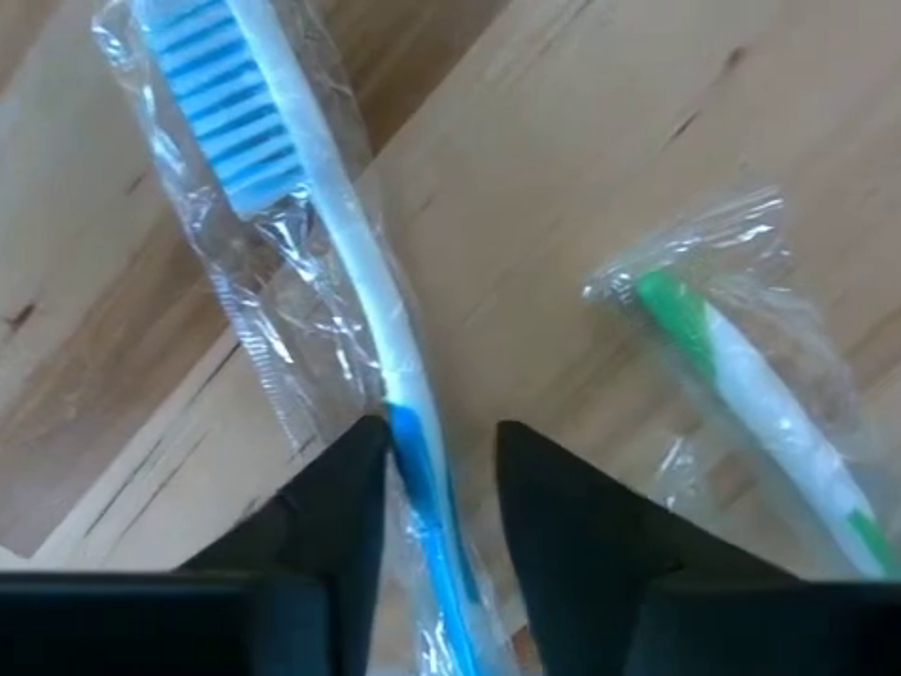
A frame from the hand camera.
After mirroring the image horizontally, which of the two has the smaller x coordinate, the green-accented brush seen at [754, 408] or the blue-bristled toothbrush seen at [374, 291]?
the green-accented brush

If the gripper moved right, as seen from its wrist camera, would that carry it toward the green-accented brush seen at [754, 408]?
yes

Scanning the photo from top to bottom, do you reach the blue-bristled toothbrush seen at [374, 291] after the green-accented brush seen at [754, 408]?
no

